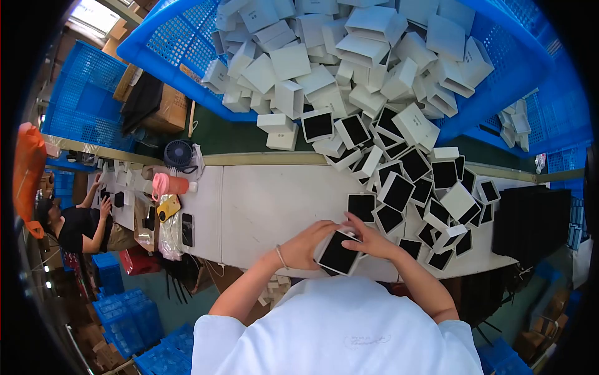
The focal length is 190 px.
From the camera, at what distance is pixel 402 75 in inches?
12.87

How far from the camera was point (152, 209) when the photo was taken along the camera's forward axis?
0.707m

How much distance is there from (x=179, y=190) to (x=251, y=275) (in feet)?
1.881

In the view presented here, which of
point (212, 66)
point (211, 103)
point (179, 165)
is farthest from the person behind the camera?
point (179, 165)

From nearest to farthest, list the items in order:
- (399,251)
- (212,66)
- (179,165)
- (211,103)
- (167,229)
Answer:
1. (399,251)
2. (212,66)
3. (211,103)
4. (179,165)
5. (167,229)

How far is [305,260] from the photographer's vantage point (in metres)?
0.378

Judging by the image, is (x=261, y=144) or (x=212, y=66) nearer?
(x=212, y=66)

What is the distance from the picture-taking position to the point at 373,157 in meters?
0.483

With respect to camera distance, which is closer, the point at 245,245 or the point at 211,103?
the point at 211,103

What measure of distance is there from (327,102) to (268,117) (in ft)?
0.589

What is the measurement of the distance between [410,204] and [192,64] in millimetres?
803

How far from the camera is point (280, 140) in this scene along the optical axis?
0.623 m

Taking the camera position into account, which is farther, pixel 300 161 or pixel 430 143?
pixel 300 161

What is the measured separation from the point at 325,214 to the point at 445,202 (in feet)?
1.267

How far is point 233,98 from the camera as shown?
1.879 ft

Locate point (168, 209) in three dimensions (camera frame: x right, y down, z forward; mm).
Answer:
(-624, 84, 702)

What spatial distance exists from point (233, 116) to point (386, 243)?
660mm

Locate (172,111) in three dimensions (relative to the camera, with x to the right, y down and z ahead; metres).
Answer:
(-0.598, -0.356, 0.648)

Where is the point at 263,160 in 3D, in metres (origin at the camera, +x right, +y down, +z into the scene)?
(-0.149, -0.103, 0.644)

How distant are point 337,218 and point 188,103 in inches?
33.45

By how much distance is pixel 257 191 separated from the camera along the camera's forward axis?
0.651 metres

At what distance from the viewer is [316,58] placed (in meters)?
0.470

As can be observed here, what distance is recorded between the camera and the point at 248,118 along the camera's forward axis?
2.112 feet
